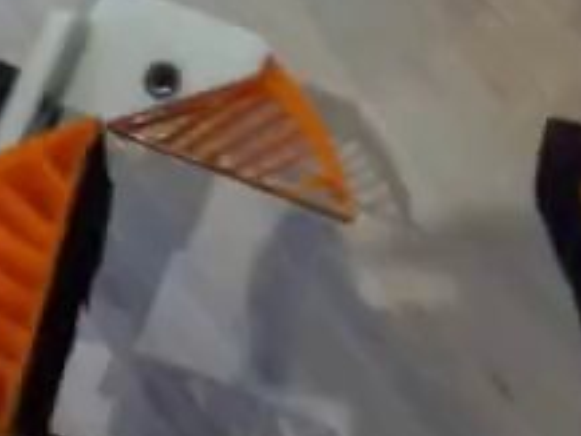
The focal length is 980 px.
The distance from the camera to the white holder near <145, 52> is 11.0 inches.
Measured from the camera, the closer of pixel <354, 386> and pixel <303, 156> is pixel <303, 156>.
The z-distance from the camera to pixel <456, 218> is 17.3 inches.
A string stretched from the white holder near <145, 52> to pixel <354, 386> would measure 8.7 inches.
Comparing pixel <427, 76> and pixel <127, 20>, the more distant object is pixel <427, 76>.
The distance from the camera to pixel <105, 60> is 11.0 inches.
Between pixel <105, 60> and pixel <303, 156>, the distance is 2.5 inches.
